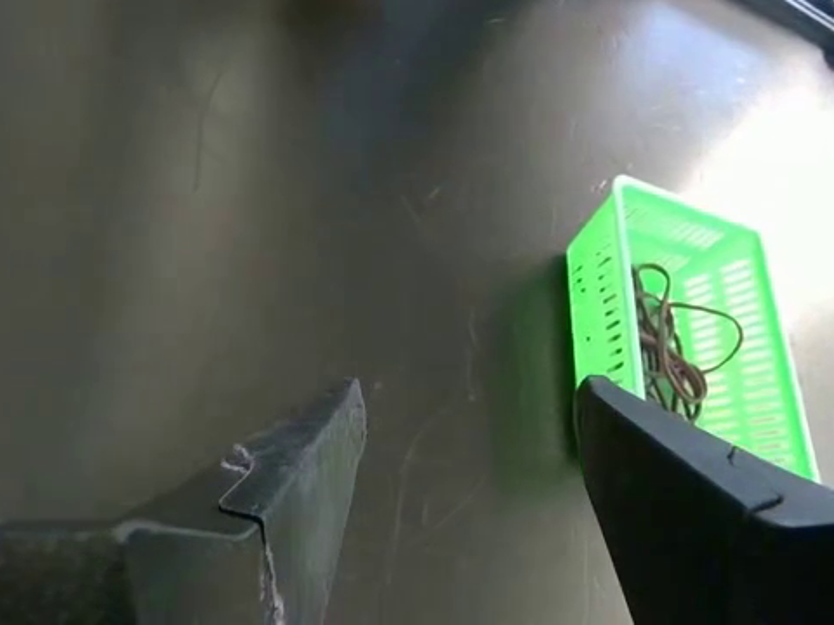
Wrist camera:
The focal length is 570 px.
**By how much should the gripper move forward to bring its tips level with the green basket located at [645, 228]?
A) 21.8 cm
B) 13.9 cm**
A) 21.8 cm

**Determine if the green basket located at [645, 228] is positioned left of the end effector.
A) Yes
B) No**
B) No

